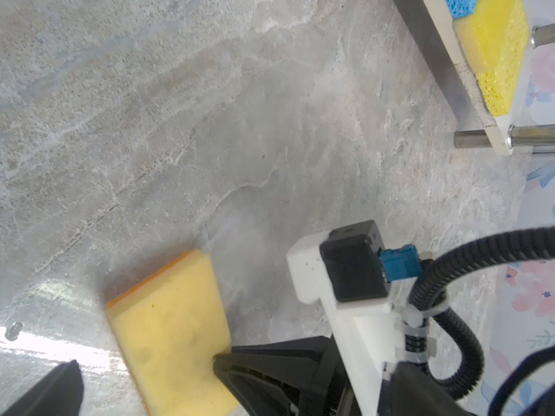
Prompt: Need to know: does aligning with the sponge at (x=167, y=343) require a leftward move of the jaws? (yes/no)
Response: yes

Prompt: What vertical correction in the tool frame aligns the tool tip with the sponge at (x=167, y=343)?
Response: down: 3.2 inches

